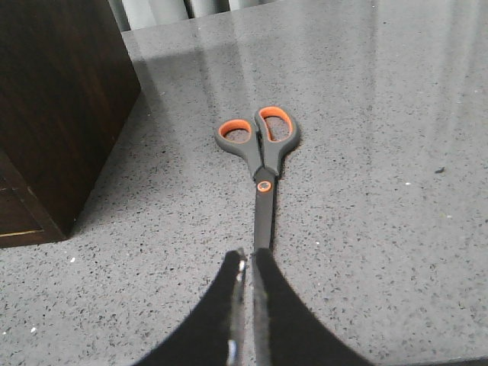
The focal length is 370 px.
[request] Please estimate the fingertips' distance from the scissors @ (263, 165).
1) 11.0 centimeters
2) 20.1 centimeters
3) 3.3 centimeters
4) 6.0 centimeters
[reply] 2
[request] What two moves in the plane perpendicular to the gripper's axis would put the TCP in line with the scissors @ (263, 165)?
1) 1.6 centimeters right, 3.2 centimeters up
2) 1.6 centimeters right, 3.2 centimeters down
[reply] 2
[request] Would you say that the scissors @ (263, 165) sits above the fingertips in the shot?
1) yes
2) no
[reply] 1
